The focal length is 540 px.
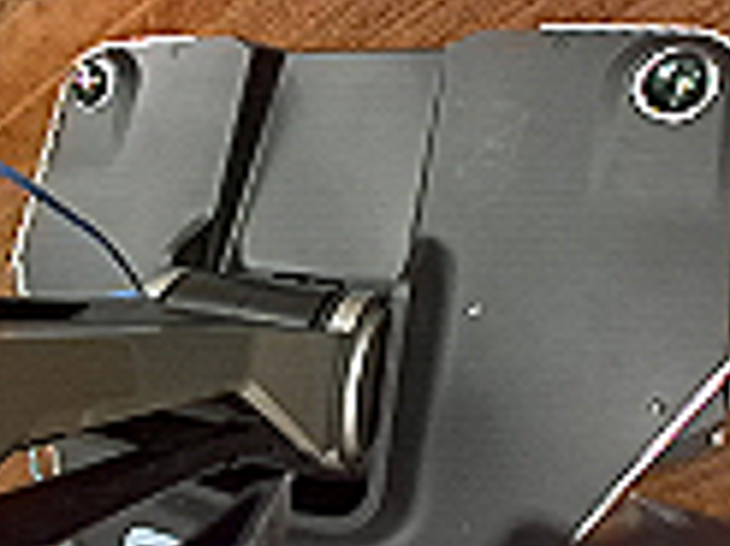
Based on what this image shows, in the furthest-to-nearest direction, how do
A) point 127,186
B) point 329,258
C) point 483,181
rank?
point 127,186 > point 329,258 > point 483,181

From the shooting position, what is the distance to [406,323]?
0.402 metres

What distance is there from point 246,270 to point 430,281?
18.4 cm

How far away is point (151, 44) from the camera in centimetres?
55.8

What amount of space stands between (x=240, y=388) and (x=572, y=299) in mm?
247

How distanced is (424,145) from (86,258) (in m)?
0.354

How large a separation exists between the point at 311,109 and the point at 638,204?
0.983 ft

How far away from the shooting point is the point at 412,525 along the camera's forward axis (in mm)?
375

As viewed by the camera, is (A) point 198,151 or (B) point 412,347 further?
(A) point 198,151

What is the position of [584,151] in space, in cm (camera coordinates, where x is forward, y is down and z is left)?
(39.9, -9.2, -16.5)

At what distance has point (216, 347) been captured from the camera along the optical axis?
0.775 ft

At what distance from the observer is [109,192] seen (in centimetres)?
53.5

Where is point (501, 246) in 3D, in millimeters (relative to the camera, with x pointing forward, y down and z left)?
(403, -20, -103)

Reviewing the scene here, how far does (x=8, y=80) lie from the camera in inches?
37.92

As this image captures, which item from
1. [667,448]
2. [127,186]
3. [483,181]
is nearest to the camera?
[667,448]

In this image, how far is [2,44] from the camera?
0.973 metres

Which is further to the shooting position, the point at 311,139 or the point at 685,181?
the point at 311,139

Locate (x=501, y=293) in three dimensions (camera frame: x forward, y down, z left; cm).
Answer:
(39.5, 1.6, -10.1)

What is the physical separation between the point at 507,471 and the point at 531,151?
238 millimetres

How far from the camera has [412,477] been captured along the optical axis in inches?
14.91

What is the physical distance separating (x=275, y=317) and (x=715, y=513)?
542 mm

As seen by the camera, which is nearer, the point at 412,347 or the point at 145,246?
the point at 412,347

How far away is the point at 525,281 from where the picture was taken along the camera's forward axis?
0.393 m
